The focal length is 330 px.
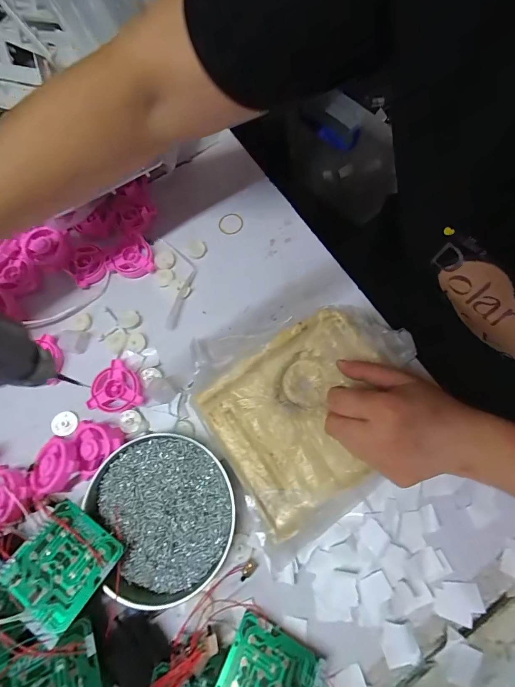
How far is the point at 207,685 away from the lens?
26.6 cm

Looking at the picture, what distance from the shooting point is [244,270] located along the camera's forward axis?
39.2 cm

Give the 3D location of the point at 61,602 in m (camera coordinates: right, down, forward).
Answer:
(-0.154, 0.202, 0.266)

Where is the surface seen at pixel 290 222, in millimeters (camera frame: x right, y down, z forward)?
(40, -151, 403)

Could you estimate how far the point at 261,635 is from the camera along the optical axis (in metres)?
0.285

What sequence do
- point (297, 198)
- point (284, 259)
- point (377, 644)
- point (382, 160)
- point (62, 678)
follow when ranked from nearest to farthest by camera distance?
point (62, 678) → point (377, 644) → point (284, 259) → point (382, 160) → point (297, 198)

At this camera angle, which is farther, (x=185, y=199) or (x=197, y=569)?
(x=185, y=199)

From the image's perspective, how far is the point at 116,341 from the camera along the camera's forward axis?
36.7 cm

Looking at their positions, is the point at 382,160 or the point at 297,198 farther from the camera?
the point at 297,198

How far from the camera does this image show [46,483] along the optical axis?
0.310 metres

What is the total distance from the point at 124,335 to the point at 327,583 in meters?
0.311

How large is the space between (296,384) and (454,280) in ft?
0.551

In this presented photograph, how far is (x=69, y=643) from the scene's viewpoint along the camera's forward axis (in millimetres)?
257

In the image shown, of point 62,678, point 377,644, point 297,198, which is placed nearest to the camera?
point 62,678

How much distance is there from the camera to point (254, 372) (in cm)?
32.6

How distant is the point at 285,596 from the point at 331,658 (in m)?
0.057

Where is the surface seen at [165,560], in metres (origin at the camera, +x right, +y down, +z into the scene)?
(-0.083, 0.193, 0.303)

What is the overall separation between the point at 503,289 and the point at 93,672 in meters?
0.419

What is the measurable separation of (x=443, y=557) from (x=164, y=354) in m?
0.329

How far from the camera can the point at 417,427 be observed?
10.02 inches

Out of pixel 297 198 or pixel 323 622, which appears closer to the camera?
pixel 323 622

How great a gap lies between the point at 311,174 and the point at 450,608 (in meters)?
0.849

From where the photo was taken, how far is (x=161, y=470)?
317 mm
